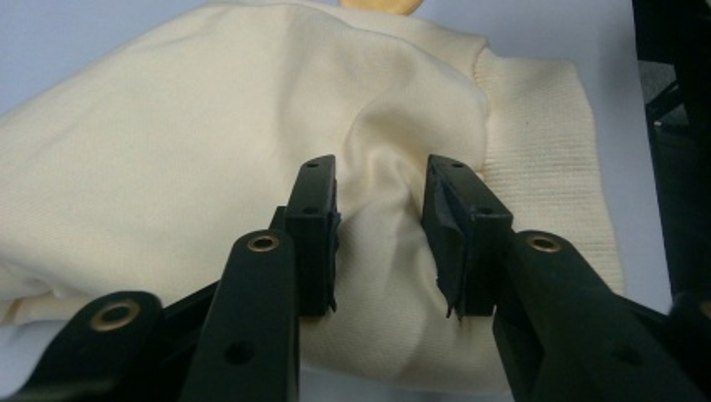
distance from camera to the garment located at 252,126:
14.3 centimetres
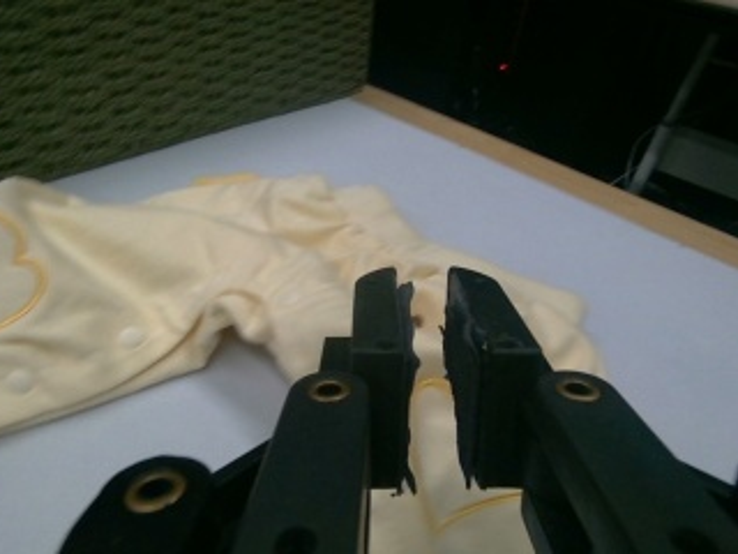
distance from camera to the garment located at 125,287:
22.4 centimetres
